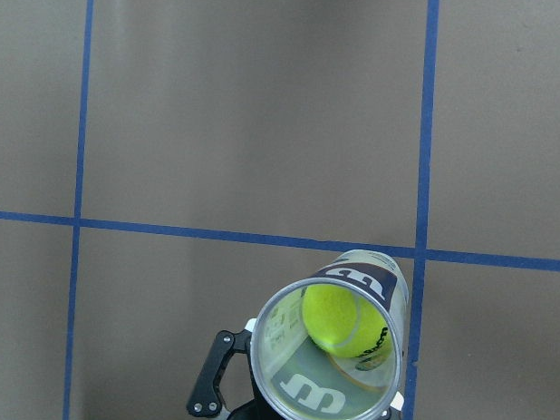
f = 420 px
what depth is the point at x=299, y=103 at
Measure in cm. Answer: 42.7 cm
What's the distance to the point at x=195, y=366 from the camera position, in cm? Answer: 46.0 cm
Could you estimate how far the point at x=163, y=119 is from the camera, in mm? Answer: 475 mm
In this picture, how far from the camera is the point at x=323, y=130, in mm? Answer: 419 mm
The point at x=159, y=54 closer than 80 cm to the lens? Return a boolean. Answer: true
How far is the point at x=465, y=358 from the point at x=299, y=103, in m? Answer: 0.289 m
